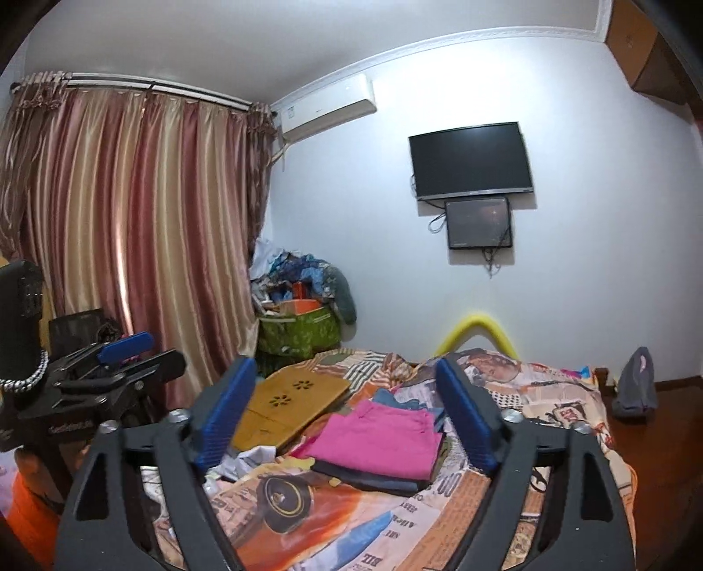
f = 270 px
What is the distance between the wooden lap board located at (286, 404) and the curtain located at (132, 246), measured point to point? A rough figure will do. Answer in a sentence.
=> The 3D distance between the wooden lap board located at (286, 404) and the curtain located at (132, 246) comes to 54 in.
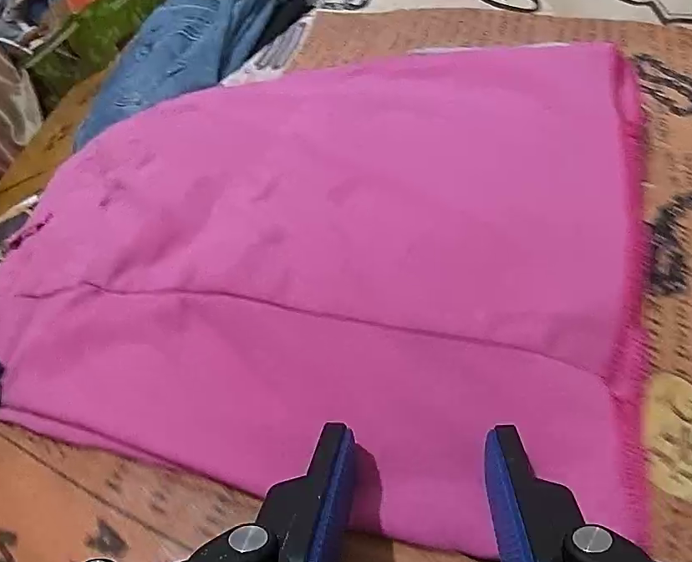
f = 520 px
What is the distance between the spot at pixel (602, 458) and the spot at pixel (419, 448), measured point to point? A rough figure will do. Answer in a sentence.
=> The 3D distance between the spot at pixel (602, 458) and the spot at pixel (419, 448) comes to 2 in.
